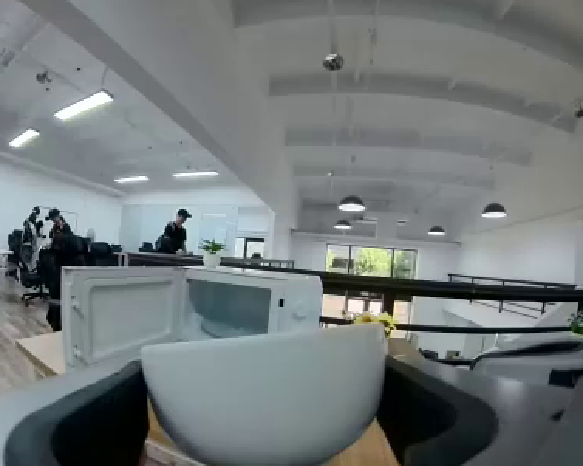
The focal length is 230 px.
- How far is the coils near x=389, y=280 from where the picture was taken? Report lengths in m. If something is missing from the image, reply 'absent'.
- absent
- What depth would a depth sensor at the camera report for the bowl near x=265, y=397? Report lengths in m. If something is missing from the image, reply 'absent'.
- 0.06 m
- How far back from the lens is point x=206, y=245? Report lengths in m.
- 0.78 m
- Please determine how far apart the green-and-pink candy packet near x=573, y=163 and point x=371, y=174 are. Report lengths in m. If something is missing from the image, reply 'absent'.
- absent
